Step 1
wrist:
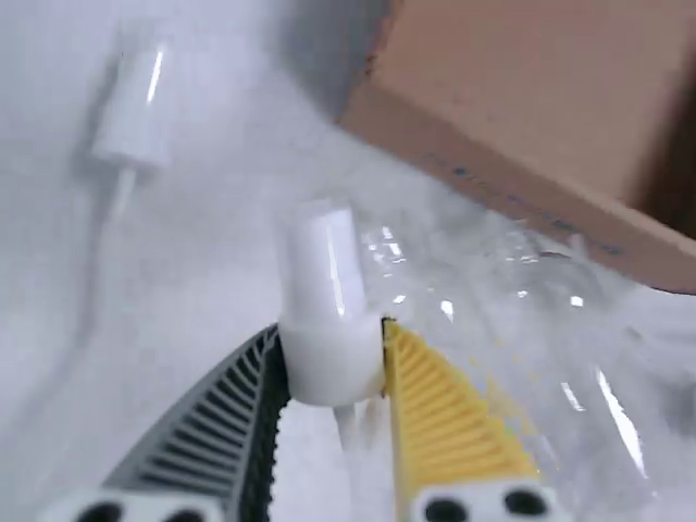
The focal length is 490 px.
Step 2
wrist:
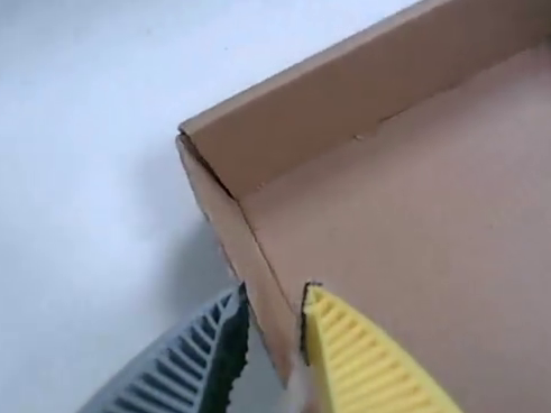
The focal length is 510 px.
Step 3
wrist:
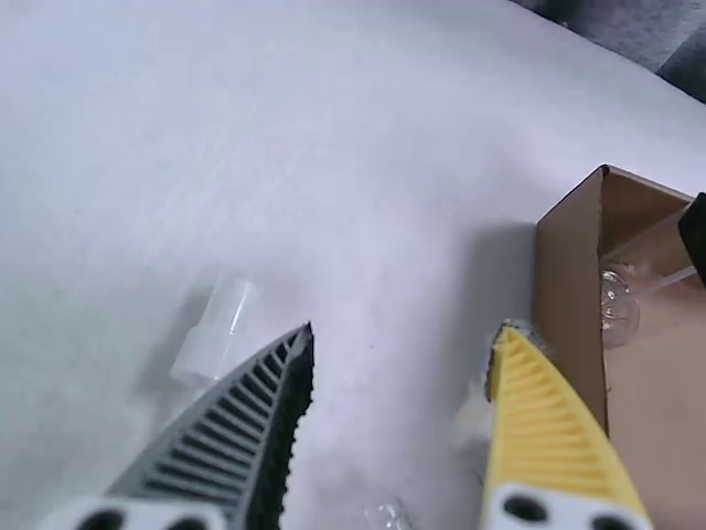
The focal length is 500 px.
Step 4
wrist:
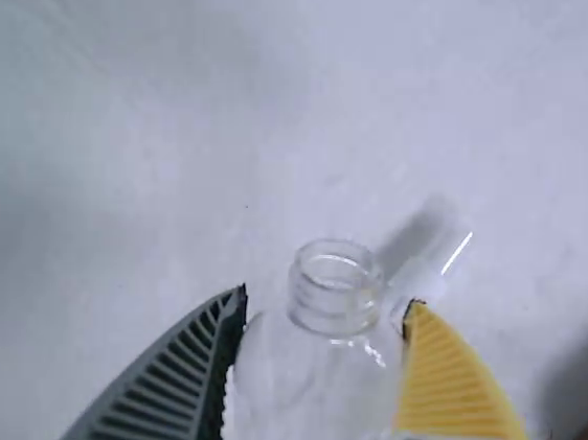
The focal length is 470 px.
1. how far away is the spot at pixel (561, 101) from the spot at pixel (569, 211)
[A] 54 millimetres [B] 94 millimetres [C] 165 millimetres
[A] 54 millimetres
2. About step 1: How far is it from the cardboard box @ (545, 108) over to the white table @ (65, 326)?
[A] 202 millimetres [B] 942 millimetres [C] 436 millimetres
[A] 202 millimetres
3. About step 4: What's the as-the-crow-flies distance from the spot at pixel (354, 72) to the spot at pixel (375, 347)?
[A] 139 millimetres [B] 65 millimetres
[A] 139 millimetres
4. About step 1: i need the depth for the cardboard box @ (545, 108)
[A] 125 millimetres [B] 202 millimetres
[B] 202 millimetres
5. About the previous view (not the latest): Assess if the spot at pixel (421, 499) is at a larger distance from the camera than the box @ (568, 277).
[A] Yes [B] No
[B] No
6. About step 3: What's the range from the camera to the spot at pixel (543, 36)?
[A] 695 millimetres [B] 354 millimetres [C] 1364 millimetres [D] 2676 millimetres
[B] 354 millimetres
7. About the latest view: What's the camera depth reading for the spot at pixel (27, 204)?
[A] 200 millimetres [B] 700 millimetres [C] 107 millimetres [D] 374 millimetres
[A] 200 millimetres
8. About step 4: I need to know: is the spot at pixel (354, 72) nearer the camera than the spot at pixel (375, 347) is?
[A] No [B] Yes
[A] No
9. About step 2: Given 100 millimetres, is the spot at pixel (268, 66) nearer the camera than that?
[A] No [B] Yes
[A] No
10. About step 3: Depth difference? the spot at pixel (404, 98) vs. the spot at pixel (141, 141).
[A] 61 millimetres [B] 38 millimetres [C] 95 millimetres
[A] 61 millimetres
